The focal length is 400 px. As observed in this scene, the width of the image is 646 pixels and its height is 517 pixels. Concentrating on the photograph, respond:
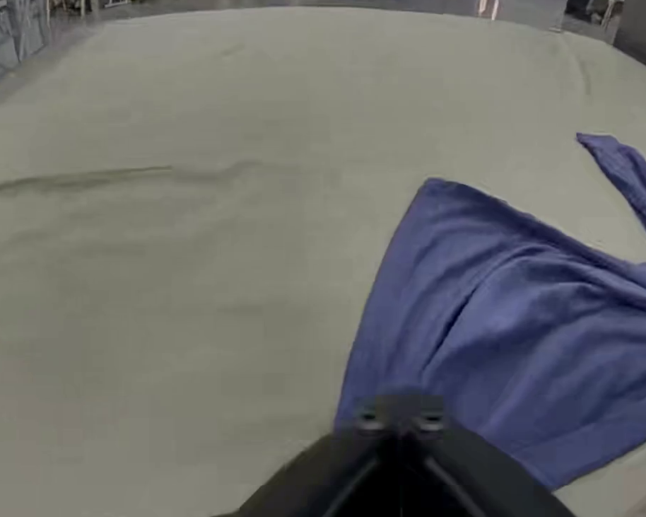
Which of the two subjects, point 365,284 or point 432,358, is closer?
point 432,358

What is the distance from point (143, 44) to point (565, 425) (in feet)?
3.647

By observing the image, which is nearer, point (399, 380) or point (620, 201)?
point (399, 380)

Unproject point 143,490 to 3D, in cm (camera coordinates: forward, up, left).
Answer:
(23.6, -15.9, 12.9)

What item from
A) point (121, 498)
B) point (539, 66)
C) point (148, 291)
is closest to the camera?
point (121, 498)

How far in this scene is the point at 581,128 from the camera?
56.5 centimetres

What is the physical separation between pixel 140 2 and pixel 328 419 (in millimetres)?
4937

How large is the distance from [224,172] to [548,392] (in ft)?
1.350

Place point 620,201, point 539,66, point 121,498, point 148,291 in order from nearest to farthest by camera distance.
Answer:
1. point 121,498
2. point 148,291
3. point 620,201
4. point 539,66

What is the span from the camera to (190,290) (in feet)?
1.160

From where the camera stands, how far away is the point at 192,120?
564 mm

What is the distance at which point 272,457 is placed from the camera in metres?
0.256

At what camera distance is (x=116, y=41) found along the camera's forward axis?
3.002 feet

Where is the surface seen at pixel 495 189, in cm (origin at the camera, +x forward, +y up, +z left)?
(44.4, 8.1, -20.5)

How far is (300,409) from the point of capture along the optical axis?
0.279 meters

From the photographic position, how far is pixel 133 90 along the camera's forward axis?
655mm

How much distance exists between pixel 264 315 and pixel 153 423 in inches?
4.94

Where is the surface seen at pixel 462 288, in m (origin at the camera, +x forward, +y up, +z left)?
(0.340, -0.028, -0.122)

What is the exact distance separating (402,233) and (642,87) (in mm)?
936

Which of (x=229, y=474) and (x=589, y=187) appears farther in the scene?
(x=589, y=187)

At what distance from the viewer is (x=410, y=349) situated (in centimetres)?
30.4

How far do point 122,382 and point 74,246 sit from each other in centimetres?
18.2

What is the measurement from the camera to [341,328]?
1.065 ft
